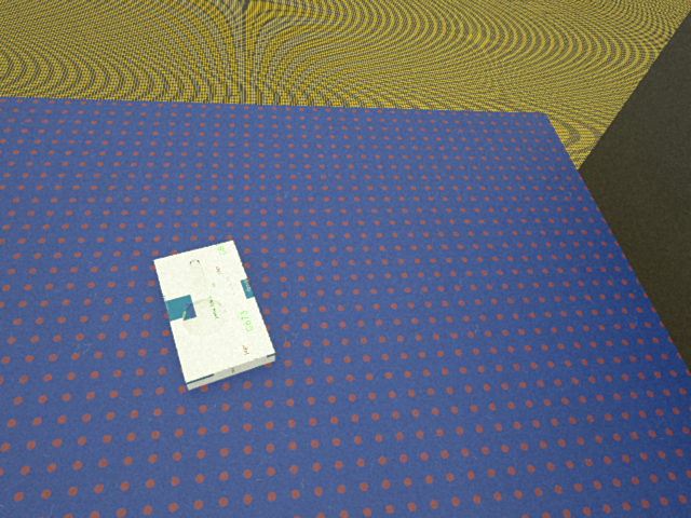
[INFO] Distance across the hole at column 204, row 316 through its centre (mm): 33
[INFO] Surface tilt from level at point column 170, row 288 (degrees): 0
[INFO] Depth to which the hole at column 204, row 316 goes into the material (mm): 5
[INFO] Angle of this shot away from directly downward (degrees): 36
